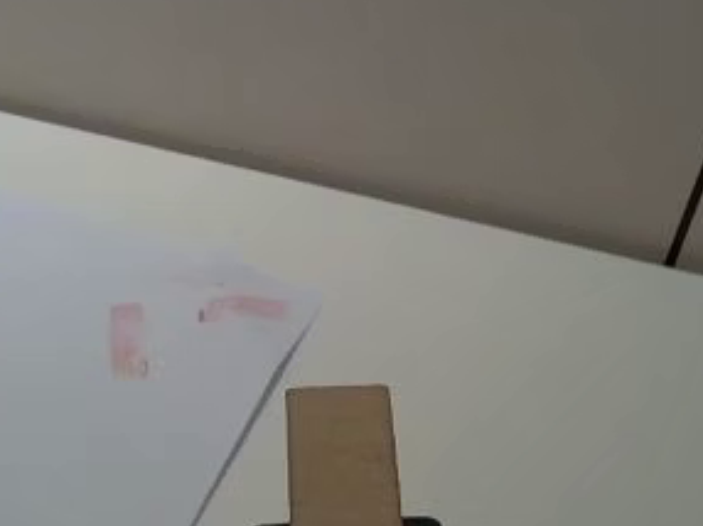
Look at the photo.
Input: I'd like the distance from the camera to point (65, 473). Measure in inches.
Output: ~12.5 inches
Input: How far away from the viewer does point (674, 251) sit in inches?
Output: ~17.3 inches
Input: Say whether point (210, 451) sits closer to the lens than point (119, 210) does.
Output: Yes
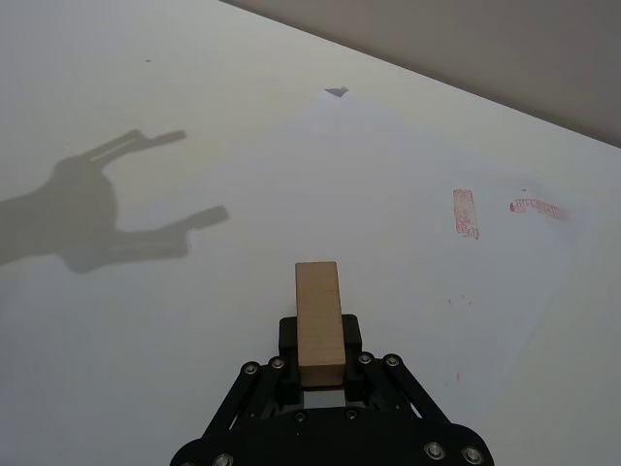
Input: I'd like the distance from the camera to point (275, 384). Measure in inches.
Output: ~5.5 inches
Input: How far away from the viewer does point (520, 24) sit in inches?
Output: ~10.9 inches
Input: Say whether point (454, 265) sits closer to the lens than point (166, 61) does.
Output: Yes
